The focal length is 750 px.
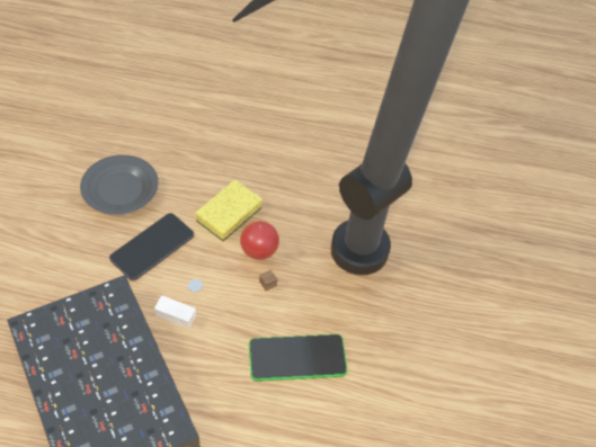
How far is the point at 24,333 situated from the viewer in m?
1.11

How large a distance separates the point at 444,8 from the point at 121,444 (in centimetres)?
70.4

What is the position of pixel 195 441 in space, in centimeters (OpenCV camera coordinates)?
(-14.5, 30.9, 104.6)

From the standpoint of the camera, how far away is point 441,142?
147.8 centimetres

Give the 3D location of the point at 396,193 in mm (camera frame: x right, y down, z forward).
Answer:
(149, -46, 1138)

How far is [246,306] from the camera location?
1.23 m

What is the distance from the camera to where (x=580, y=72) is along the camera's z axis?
162.9cm

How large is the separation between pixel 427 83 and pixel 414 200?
473 millimetres

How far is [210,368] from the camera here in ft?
3.80

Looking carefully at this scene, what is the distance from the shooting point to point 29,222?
1.30 meters

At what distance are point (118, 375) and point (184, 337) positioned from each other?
0.14 m

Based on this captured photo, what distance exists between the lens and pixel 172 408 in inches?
41.61

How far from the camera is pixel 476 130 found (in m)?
1.50

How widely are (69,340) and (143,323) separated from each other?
0.11m

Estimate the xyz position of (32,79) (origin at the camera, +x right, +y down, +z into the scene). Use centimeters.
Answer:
(-54.0, -29.3, 150.6)

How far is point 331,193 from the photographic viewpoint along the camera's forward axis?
1.38 m

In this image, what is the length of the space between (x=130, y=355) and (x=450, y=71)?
923 mm

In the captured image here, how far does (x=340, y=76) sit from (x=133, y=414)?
0.85m
